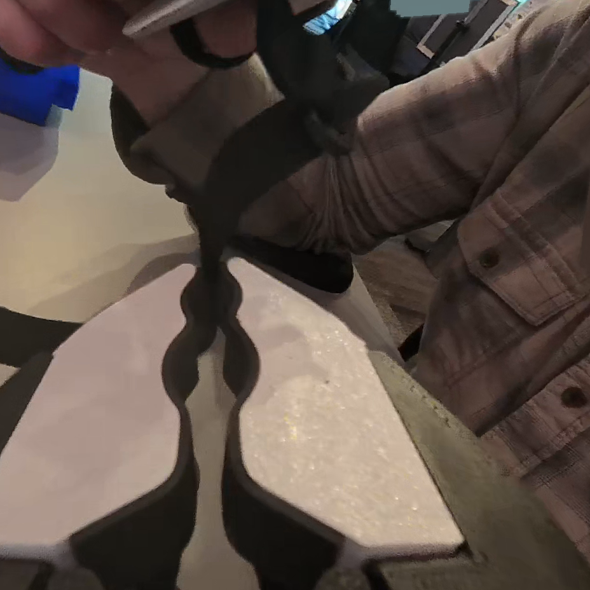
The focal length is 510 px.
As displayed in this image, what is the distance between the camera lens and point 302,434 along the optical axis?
0.078 meters

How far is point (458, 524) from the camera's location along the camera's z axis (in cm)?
6.9

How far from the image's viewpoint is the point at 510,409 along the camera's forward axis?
352 millimetres

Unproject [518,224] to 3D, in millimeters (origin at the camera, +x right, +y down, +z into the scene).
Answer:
(139, -45, 363)

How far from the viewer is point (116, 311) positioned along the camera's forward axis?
10.0cm

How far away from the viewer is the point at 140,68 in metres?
0.221

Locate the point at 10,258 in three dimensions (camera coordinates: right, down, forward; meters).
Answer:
(-0.186, -0.023, 0.307)

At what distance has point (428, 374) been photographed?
0.406 metres

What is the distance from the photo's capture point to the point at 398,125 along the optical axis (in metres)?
0.399

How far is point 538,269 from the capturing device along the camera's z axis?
0.349 metres

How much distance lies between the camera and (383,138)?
15.89 inches

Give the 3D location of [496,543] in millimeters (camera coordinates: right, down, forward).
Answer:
(24, 31, 68)
